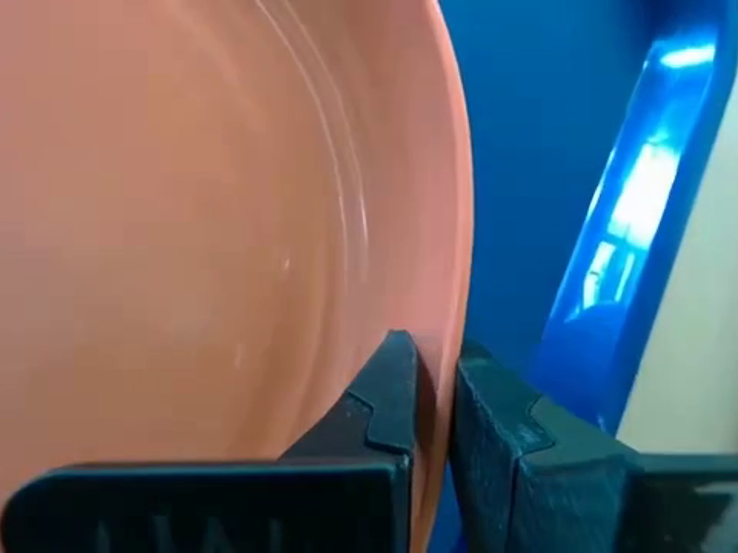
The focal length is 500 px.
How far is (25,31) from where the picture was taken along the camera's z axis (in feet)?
0.404

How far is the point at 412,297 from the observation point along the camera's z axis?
0.359 feet

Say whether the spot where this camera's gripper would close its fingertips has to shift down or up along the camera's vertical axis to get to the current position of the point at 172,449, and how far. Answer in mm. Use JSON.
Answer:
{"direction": "down", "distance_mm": 26}

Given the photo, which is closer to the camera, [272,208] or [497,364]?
[497,364]

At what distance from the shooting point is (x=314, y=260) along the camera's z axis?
0.134 metres

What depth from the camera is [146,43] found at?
0.130 meters

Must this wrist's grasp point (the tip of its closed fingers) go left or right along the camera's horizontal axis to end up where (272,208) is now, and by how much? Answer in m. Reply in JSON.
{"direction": "left", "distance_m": 0.041}

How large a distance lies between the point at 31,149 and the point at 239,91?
5.2 cm

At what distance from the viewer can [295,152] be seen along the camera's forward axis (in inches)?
5.28

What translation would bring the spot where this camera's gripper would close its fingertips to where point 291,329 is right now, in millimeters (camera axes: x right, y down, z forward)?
(-36, -5, 26)

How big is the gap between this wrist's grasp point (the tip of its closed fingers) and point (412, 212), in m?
0.034

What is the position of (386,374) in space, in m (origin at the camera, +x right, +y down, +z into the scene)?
(0.003, 0.016, 0.082)

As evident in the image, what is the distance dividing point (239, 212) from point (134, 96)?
3.9cm

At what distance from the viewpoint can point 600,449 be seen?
6.0cm

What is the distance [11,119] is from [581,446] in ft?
0.464

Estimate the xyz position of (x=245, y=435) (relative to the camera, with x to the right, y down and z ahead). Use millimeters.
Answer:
(-32, 42, 133)

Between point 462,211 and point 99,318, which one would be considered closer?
point 462,211

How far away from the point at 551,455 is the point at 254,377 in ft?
0.300

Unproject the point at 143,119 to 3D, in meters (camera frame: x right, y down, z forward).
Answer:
(-0.057, -0.040, 0.130)

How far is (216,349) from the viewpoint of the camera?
0.437ft

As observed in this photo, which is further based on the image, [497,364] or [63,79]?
[63,79]

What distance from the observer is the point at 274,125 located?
13.4 cm

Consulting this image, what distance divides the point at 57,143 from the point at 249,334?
0.066 m

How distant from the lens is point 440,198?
10.4cm

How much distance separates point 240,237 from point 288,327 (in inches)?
1.07
